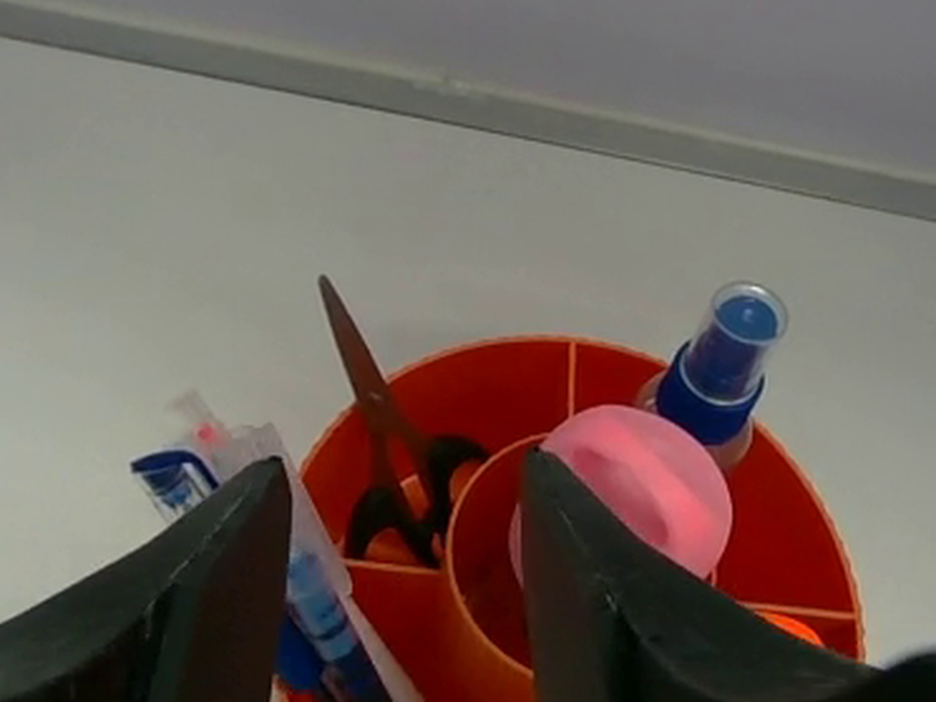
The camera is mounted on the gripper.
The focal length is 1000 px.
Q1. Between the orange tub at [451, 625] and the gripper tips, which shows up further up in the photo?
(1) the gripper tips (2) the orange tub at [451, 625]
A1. (1) the gripper tips

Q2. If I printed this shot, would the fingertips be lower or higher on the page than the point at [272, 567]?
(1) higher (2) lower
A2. (1) higher

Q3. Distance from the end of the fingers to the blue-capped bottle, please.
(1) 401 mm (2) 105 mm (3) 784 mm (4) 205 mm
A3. (2) 105 mm

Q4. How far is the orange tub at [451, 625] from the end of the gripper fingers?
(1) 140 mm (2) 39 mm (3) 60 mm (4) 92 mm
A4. (4) 92 mm

